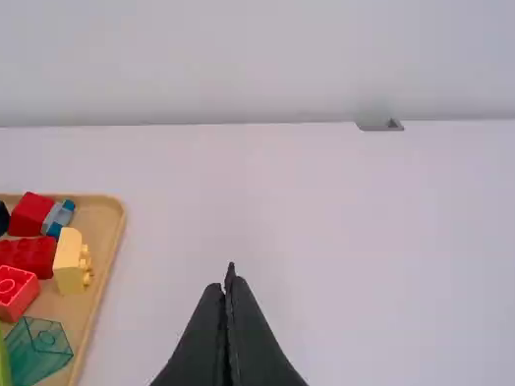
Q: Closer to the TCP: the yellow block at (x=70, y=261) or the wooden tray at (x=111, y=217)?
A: The nearer one: the yellow block.
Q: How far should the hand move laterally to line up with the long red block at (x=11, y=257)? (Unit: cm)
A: Probably 17.7 cm to the left.
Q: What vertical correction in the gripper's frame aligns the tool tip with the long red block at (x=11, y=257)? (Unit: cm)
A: It's 13.9 cm down.
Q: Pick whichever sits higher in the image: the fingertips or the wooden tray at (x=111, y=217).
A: The wooden tray at (x=111, y=217) is higher in the image.
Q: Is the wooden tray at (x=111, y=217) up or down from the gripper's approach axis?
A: For pointing at the wooden tray at (x=111, y=217), the required vertical shift in gripper coordinates is down.
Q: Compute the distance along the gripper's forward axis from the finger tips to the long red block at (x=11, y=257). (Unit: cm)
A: Around 17.9 cm forward.
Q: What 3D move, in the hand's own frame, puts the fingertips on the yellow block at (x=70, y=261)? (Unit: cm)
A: Shift 12.1 cm to the left, 13.1 cm down and 16.4 cm forward.
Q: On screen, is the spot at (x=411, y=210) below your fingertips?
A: No.
